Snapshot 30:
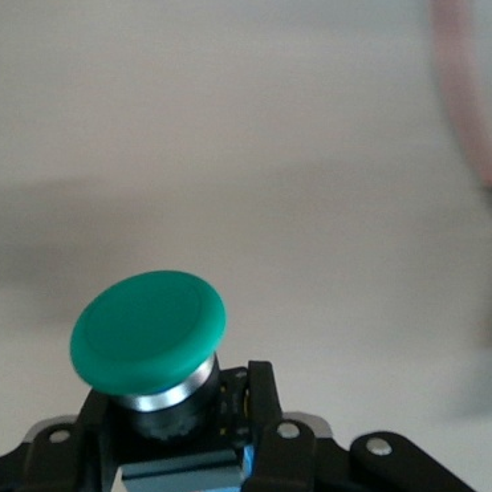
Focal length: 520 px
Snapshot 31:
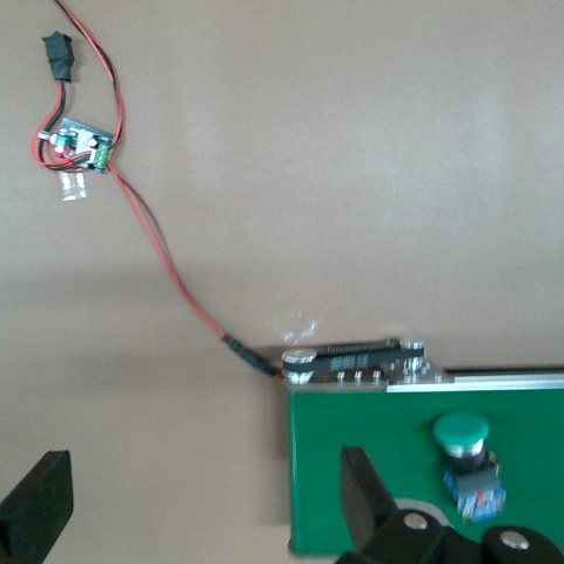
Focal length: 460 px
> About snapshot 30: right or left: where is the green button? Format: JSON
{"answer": "left"}
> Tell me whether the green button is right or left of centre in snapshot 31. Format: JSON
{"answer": "right"}
